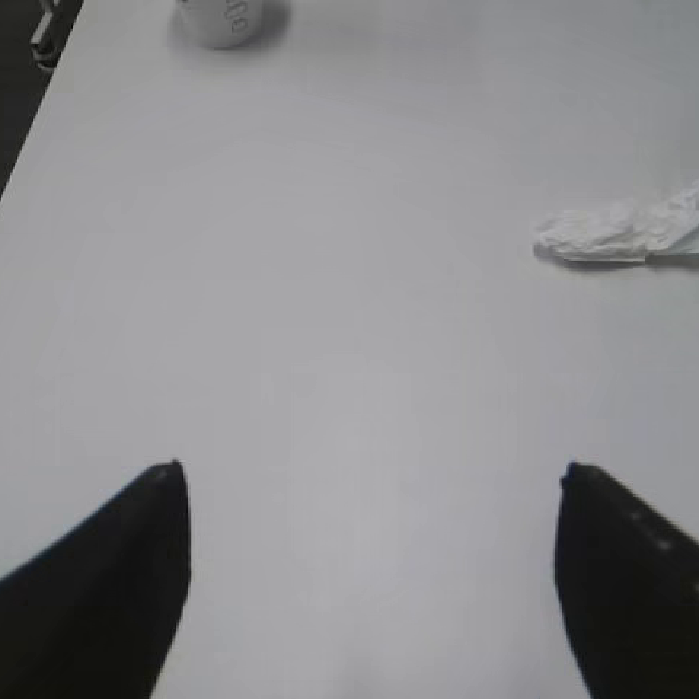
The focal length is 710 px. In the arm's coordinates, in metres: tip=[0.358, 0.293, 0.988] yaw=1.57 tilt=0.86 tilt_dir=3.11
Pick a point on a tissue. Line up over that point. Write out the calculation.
Tissue: pixel (626, 229)
Going straight down, the gripper lands at: (344, 651)
Error right in the image: about 0.156 m
Error up in the image: about 0.220 m
Image right, in the arm's axes = (cos(yaw), sin(yaw)) = (cos(1.57), sin(1.57)) = (0.001, 1.000)
Image up, in the arm's axes = (-sin(yaw), cos(yaw)) = (-1.000, 0.001)
Move = error right * image right + error up * image up = 0.156 * (0.001, 1.000) + 0.220 * (-1.000, 0.001) = (-0.220, 0.156) m
Target = tip + move = (0.358, 0.293) + (-0.220, 0.156) = (0.138, 0.449) m
Distance to move = sqrt((-0.220)^2 + 0.156^2) = 0.270 m
Already lined up (within 0.02 m)? 0.270 >= 0.02, so no
